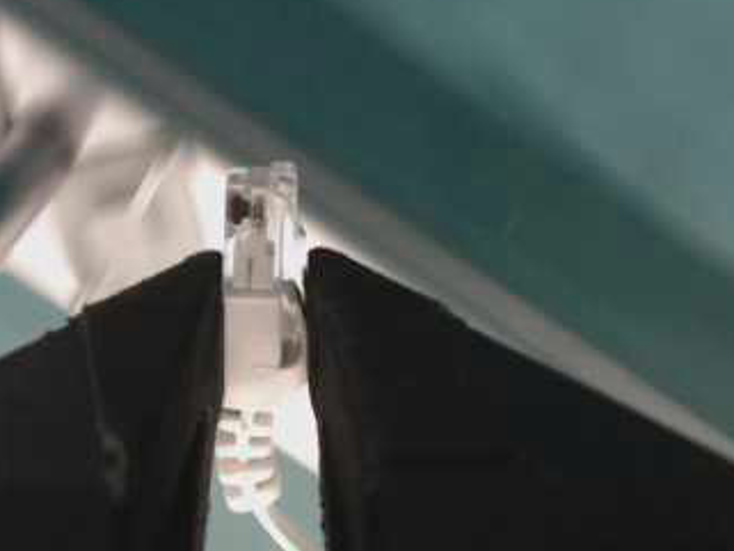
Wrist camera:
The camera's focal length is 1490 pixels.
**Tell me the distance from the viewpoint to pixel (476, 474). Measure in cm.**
about 8.7 centimetres

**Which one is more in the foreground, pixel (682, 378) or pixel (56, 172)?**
pixel (56, 172)

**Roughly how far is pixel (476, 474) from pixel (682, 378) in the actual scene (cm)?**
about 16.7 centimetres

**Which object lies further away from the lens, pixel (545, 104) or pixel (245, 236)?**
pixel (545, 104)

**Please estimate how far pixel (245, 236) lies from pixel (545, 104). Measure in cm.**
about 8.7 centimetres

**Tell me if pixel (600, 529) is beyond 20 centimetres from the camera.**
no

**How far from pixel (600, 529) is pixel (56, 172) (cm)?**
about 12.9 centimetres

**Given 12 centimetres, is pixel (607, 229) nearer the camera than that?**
no

